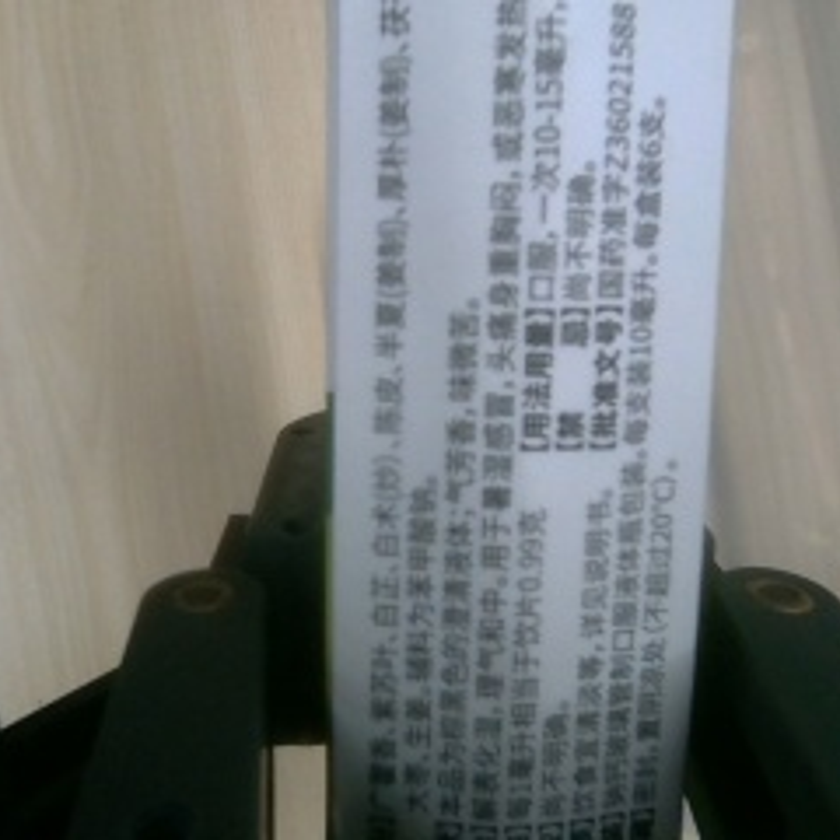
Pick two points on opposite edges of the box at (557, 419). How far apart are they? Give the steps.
Actual size ≈ 3.2 cm
Edge pixels: (334, 419), (708, 419)
Size in the image = 708 - 334 = 374 px
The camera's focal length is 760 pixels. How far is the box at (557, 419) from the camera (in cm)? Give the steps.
Depth = focal length · actual size / size in the image = 760 · 3.2 / 374 = 6.5 cm
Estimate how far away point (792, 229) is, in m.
0.312
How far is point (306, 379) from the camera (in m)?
0.301
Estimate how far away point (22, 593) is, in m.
0.293
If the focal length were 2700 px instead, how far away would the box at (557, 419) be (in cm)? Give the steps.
Depth = focal length · actual size / size in the image = 2700 · 3.2 / 374 = 23.1 cm
